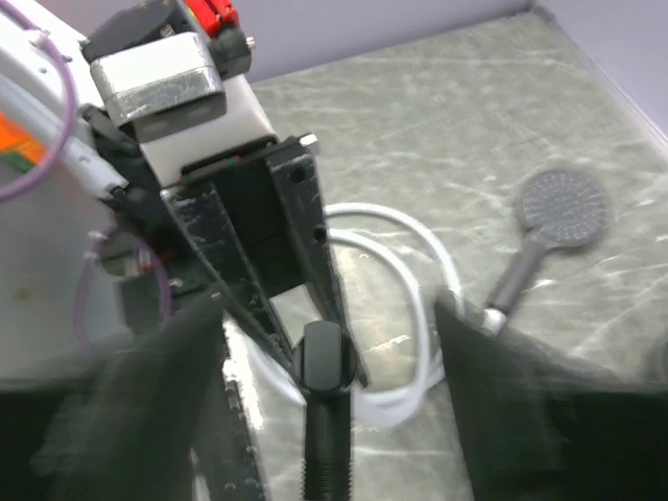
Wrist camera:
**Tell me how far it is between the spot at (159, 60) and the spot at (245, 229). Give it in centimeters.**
9.3 cm

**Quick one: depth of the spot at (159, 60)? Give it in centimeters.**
14.5 cm

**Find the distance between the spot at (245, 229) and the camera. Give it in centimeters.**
21.6 cm

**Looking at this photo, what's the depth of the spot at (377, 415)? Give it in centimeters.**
47.9 cm

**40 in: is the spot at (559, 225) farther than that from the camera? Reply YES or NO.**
NO

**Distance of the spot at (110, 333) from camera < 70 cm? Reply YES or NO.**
YES

